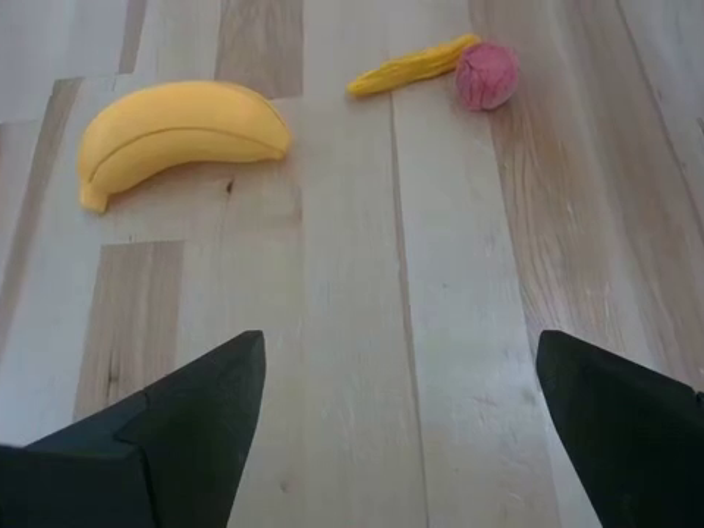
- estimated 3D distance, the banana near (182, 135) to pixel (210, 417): 15.4 centimeters
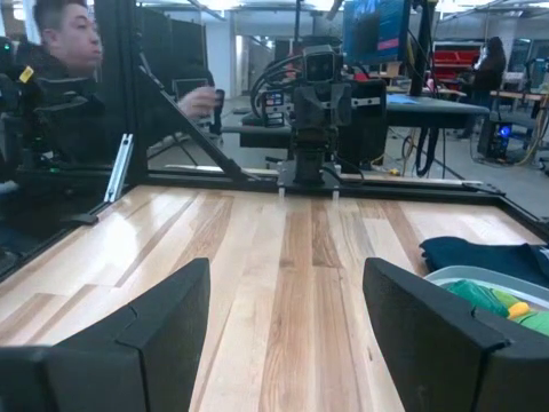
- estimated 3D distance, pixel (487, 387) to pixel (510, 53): 573.8 centimeters
